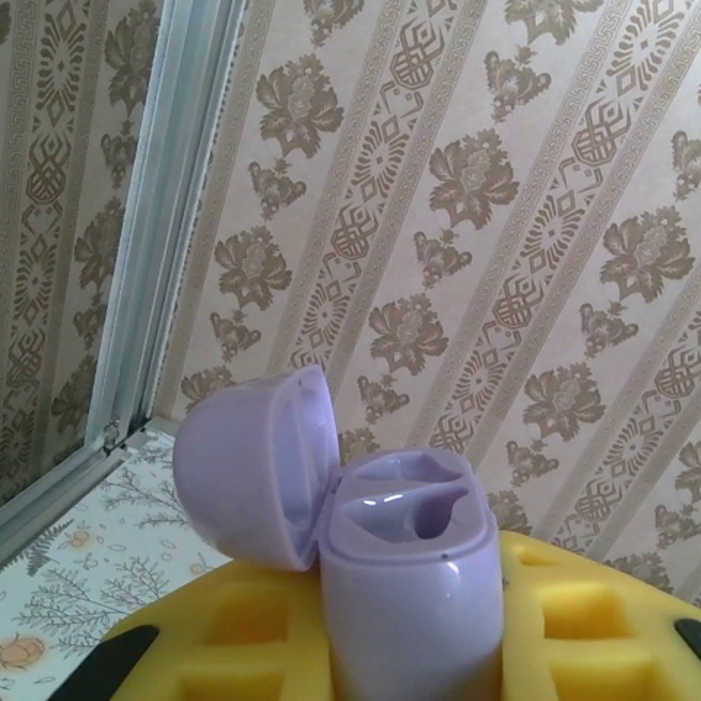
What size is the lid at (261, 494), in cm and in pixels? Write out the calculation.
Actual size ~ 2.2 cm
Endpoints: (242, 385), (275, 566)
Size in the image = sqrt((275 - 242)**2 + (566 - 385)**2) = 184 px
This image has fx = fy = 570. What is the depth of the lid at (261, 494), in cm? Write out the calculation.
Distance = focal length * actual size / size in the image = 570 * 2.2 / 184 = 6.8 cm
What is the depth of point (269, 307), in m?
0.490
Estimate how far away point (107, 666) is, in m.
0.059
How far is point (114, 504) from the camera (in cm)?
41.1
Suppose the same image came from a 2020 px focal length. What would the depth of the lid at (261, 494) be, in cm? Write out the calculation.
Distance = focal length * actual size / size in the image = 2020 * 2.2 / 184 = 24.2 cm
